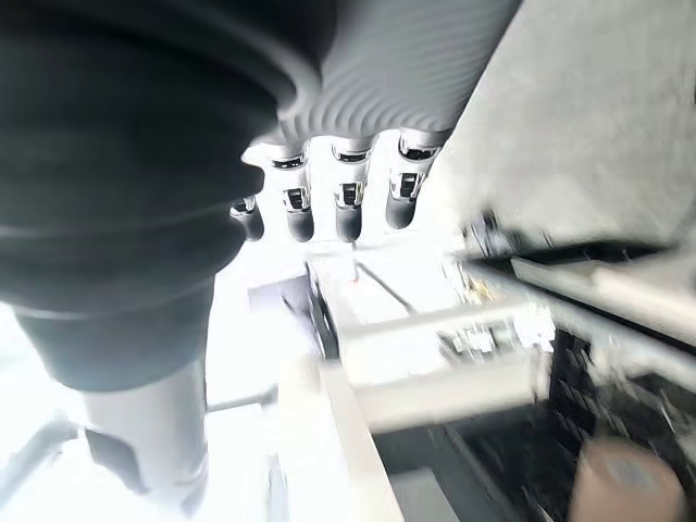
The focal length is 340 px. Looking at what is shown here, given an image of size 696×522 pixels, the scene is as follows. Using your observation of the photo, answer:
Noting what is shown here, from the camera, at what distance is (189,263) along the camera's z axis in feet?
0.169

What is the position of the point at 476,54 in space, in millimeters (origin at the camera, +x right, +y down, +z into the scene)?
(26, -41, 62)

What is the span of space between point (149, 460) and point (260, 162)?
12.4cm

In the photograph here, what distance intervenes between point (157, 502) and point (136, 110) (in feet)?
0.250

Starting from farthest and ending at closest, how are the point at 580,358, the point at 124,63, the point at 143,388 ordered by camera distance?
the point at 580,358, the point at 143,388, the point at 124,63

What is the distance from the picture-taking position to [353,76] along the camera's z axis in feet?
0.210

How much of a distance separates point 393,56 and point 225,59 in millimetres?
32

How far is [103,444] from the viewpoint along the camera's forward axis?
64 millimetres

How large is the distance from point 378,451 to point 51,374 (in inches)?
18.20

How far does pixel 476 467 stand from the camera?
0.429 m

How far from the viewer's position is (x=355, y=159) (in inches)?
5.12

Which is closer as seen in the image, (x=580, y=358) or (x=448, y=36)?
(x=448, y=36)

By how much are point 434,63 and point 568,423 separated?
58.0 cm

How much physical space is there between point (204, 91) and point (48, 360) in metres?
0.046

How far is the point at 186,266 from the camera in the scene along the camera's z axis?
0.052 metres

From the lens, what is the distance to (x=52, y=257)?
0.043 m

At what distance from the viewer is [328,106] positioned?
0.230 feet

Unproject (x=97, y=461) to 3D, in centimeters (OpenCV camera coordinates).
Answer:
(-4.5, 3.5, 6.7)

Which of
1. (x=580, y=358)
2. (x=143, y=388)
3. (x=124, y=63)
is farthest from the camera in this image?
(x=580, y=358)

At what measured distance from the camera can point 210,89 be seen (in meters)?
0.043

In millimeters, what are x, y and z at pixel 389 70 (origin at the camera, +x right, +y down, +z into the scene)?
(11, -39, 63)

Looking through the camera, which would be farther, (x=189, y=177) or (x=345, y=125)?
(x=345, y=125)
